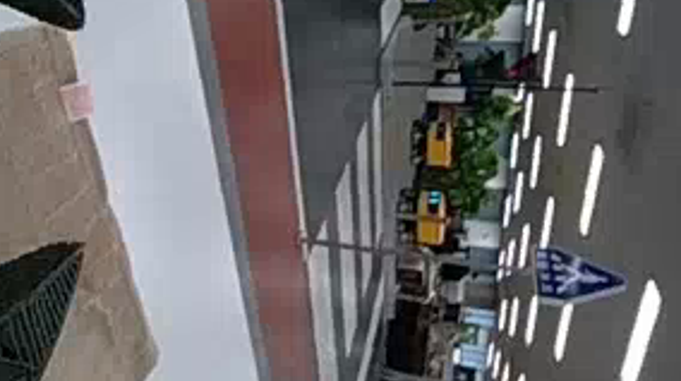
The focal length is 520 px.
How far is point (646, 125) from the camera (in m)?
4.812
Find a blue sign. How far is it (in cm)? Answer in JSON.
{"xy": [576, 281], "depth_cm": 302.6}
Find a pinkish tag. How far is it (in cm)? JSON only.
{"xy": [77, 99], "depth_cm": 36.7}
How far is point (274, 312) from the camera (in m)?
3.381
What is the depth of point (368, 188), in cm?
624.2
